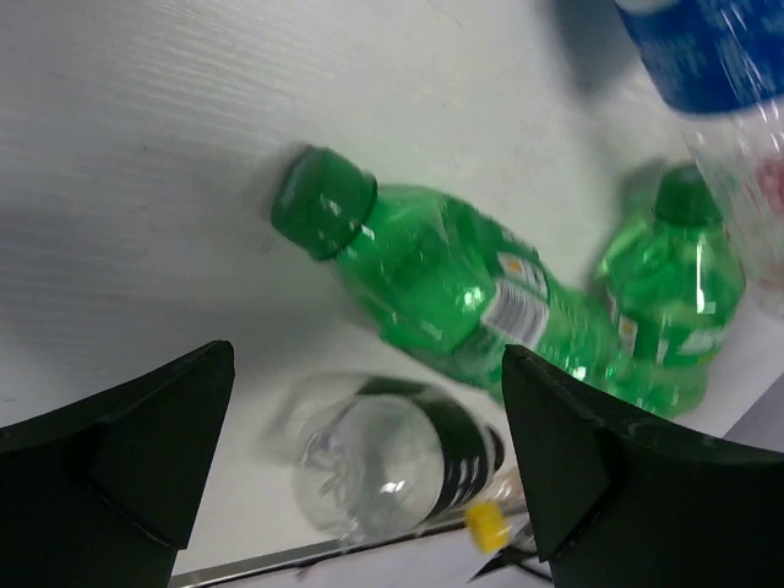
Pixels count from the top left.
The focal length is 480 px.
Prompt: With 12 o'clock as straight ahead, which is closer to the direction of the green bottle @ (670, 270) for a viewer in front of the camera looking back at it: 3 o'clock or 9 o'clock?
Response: 9 o'clock

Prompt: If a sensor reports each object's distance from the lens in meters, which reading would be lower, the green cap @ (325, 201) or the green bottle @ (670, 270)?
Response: the green cap

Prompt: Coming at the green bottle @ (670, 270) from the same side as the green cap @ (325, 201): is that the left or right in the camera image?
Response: left

